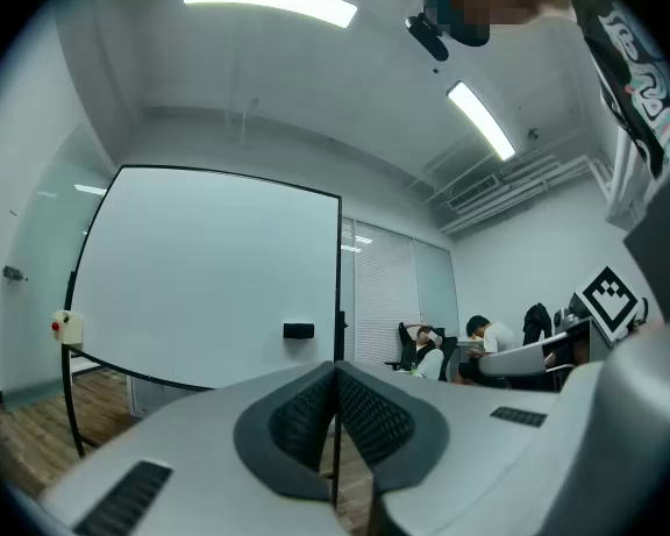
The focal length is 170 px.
1. Does point (242,309) or point (353,307) sit farther from the camera?
point (353,307)
2. The eraser @ (298,330) closer than point (457,331)?
yes
3. How much farther away does point (323,152) sit than point (296,326), in millimeters?
roughly 1694 mm
4. Camera distance of point (213,208), in millimeters?
roughly 599 mm
5. How far back from the lens is point (194,319), in millimeters?
roughly 481 mm
6. Measure the straight-line distance from the eraser @ (298,330) to point (353,307). In millimeters, please.
roughly 1356 mm
